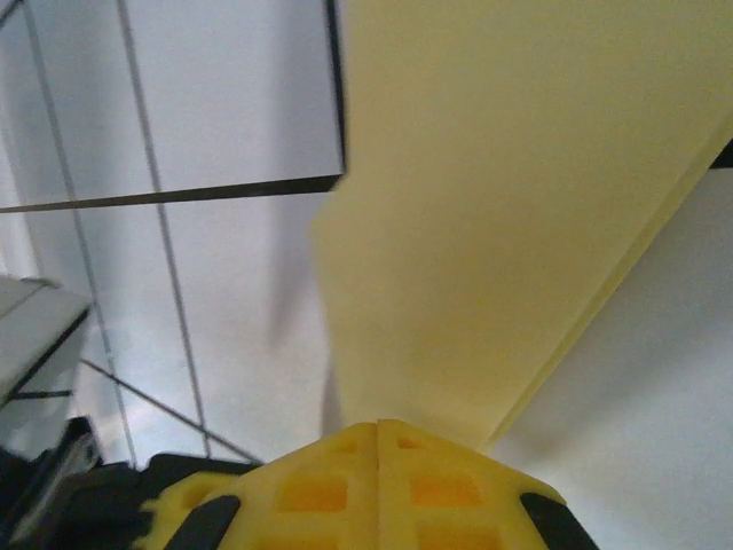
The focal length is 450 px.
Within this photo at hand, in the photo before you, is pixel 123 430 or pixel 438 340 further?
pixel 123 430

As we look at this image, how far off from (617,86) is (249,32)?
0.09m

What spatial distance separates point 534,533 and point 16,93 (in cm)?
32.7

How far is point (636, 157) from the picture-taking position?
0.07 metres

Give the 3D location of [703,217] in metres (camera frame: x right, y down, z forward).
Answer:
(0.049, -0.009, 0.064)

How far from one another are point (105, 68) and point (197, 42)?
2.70 inches

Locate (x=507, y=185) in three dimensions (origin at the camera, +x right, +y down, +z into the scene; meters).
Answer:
(0.026, -0.017, 0.082)

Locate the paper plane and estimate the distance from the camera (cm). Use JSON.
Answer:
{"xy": [504, 195], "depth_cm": 8.2}

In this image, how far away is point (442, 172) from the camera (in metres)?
0.09

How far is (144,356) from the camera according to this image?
0.22 metres

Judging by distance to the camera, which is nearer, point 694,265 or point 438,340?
point 694,265

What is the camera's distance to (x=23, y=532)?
0.11m

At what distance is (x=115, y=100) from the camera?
6.97 inches

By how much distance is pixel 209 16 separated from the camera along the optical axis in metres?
0.13

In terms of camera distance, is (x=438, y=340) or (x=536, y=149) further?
(x=438, y=340)

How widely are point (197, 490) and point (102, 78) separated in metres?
0.16

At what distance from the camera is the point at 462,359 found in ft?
0.32

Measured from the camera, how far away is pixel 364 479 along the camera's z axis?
0.221 feet
